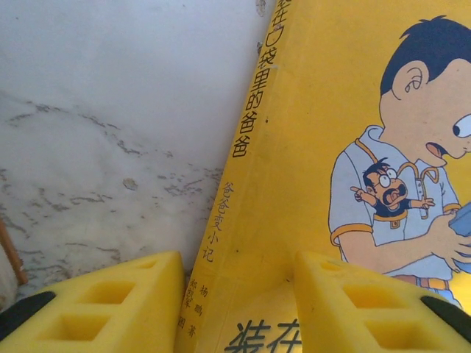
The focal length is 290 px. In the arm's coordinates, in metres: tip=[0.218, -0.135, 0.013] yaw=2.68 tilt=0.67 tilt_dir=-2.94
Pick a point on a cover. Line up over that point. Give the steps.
Cover: pixel (331, 110)
Spot straight below the gripper: (237, 264)
Gap right in the picture ≈ 0.031 m
Gap up in the picture ≈ 0.051 m
Picture right, in the arm's axes = (cos(yaw), sin(yaw)) = (cos(2.68), sin(2.68)) = (-0.895, 0.445)
Picture up, in the arm's axes = (-sin(yaw), cos(yaw)) = (-0.445, -0.895)
Move = gap right × picture right + gap up × picture up = 0.031 × (-0.895, 0.445) + 0.051 × (-0.445, -0.895) = (-0.050, -0.032) m
Goal = tip + move = (0.218, -0.135) + (-0.050, -0.032) = (0.168, -0.167) m
Length of the move = √((-0.050)² + (-0.032)²) = 0.059 m
Lined up already (within 0.02 m)? 0.059 ≥ 0.02, so no
